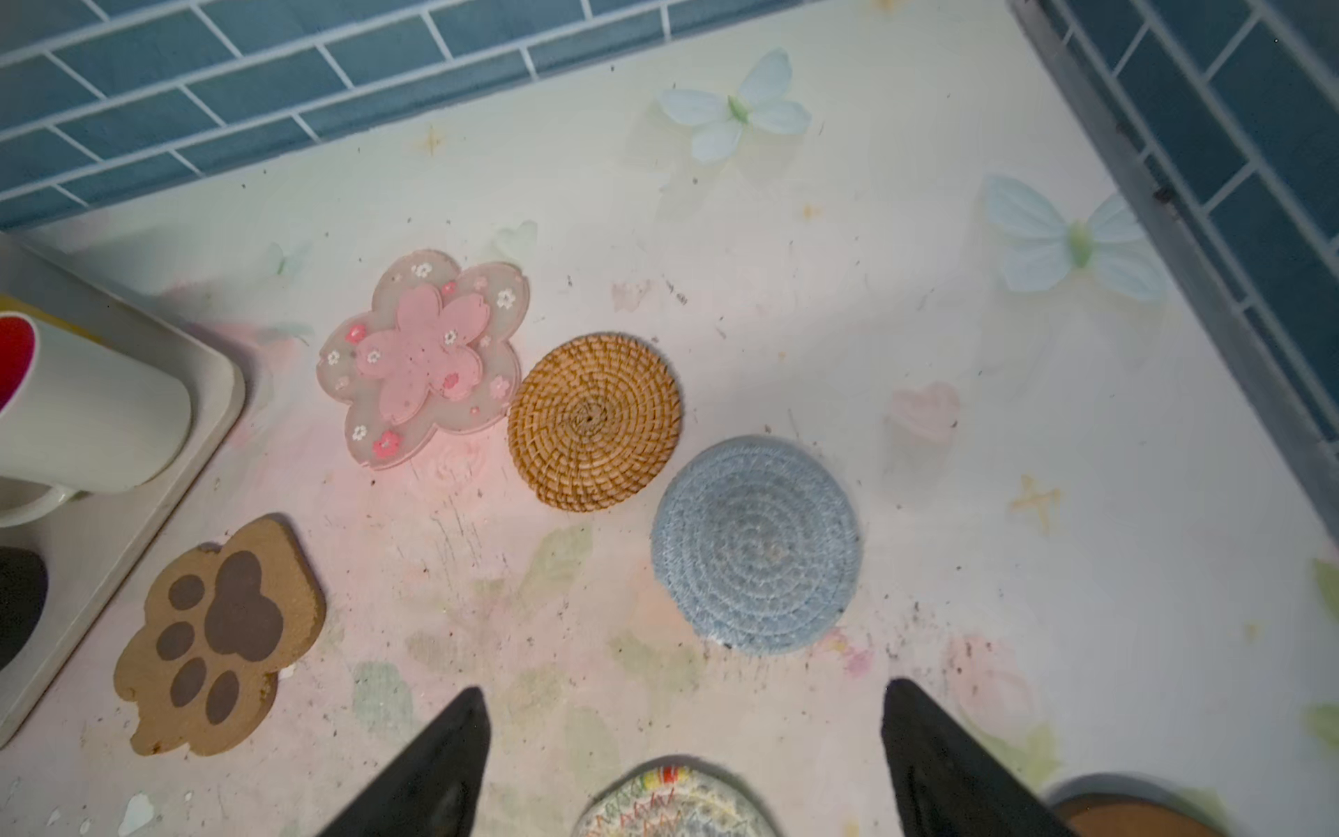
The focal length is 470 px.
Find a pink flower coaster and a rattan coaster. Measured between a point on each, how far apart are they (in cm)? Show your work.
Pink flower coaster: at (420, 364), depth: about 33.3 cm
Rattan coaster: at (593, 425), depth: about 29.4 cm
Difference across the image: about 13.6 cm
Depth difference = 33.3 - 29.4 = 3.9 cm
Straight-line distance = sqrt(difference across the image^2 + depth difference^2) = sqrt(13.6^2 + 3.9^2) = 14.1 cm
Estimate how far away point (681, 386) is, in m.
0.297
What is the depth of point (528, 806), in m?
0.234
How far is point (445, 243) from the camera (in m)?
0.369
